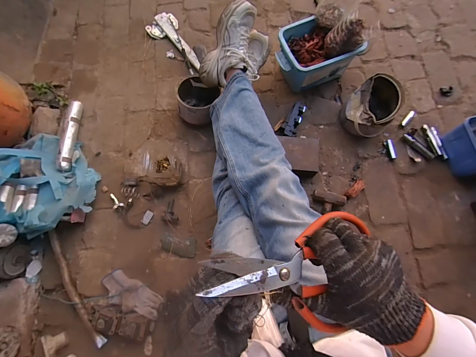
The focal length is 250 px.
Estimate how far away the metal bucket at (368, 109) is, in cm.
79.2
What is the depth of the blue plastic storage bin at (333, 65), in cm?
85.7
